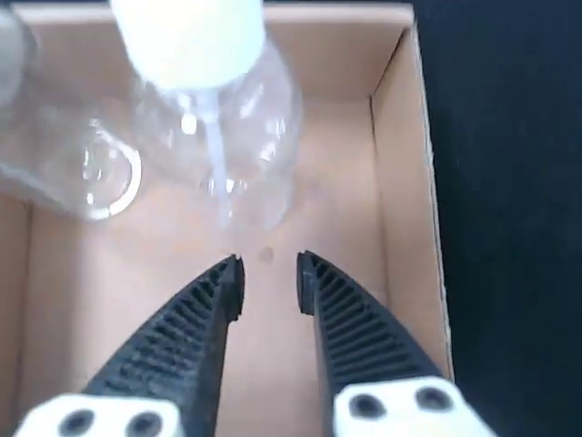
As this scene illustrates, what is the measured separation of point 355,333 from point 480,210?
0.115 meters

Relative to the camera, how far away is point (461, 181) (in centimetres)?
18.6

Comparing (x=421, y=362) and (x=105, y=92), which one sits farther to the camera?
(x=105, y=92)

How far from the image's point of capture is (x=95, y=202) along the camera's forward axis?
177 millimetres

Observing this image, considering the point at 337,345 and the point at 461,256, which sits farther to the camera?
the point at 461,256

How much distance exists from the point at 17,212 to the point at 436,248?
0.515 ft

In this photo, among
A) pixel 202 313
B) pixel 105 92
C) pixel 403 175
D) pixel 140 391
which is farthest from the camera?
pixel 105 92

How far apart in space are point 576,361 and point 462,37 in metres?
0.154

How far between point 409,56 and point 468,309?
0.105m

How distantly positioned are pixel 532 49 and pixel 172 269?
19.8 centimetres

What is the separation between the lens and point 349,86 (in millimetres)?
178

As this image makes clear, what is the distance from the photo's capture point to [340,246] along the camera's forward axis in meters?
0.175

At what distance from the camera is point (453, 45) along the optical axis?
0.199 meters

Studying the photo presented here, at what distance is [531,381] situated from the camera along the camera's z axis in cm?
17.1

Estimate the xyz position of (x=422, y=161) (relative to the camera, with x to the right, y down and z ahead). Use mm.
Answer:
(44, -17, 134)

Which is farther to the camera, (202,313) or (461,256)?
(461,256)

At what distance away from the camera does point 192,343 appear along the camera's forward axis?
0.094 meters

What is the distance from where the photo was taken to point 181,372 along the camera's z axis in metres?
0.085

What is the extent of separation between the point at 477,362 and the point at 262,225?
0.106 m

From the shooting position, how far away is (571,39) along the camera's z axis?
202 mm

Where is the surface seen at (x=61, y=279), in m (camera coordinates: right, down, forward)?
(-0.093, 0.027, 0.172)

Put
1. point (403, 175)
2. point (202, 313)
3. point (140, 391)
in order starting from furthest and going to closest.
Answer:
point (403, 175)
point (202, 313)
point (140, 391)

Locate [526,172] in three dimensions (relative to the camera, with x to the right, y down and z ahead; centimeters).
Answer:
(10.8, -1.8, 18.7)
